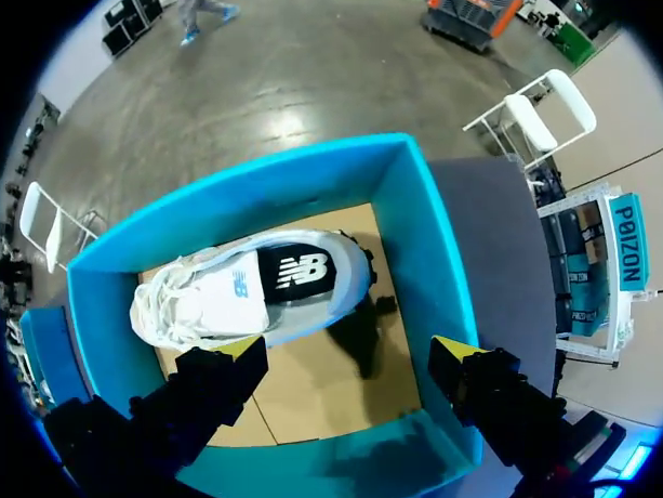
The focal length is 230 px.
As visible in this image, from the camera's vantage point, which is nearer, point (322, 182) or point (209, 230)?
point (322, 182)

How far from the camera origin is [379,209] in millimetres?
245

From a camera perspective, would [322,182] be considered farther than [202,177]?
No

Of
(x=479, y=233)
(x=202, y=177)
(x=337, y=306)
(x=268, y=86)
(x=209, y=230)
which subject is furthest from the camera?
(x=268, y=86)

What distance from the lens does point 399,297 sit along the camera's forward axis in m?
0.249

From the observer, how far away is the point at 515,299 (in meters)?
0.264

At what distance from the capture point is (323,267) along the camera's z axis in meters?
0.212

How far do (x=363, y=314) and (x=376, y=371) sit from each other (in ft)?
0.250

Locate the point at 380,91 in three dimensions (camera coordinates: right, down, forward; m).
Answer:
(0.297, -1.042, 1.216)

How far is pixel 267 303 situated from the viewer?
220mm

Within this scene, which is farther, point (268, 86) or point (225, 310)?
point (268, 86)

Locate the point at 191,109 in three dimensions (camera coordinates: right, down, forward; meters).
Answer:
(-1.017, -0.992, 1.176)

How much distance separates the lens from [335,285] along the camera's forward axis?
0.476 ft

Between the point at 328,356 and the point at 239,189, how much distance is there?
20.3cm

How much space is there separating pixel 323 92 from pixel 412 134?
0.616 metres

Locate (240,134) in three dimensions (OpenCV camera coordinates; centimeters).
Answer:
(-54.0, -66.5, 113.8)

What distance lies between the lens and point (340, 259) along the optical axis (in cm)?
14.2

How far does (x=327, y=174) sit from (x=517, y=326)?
1.175 feet

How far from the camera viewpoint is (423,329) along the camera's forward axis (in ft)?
0.641

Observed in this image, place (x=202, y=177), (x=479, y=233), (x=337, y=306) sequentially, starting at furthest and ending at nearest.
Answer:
(x=202, y=177), (x=479, y=233), (x=337, y=306)

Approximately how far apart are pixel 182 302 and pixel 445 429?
0.297 m

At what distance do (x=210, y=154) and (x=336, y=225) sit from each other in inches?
48.61

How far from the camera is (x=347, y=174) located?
17.9cm
